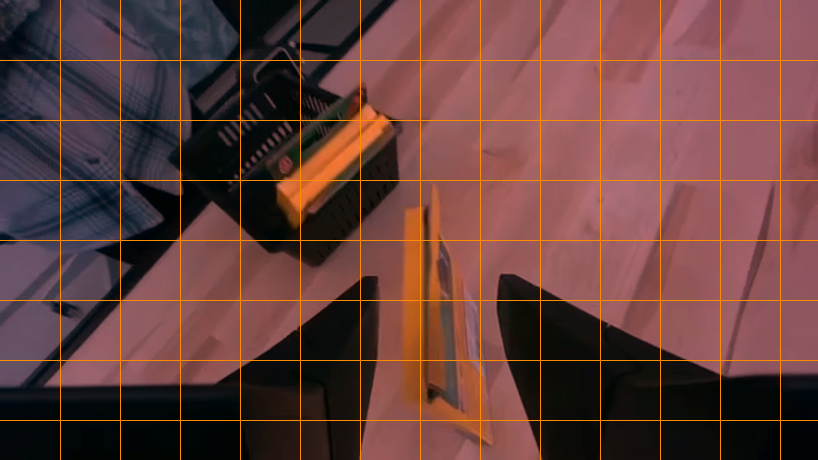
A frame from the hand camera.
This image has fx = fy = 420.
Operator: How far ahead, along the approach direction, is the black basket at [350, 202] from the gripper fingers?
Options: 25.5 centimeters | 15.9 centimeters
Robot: 15.9 centimeters
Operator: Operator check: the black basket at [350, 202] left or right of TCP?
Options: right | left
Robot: left
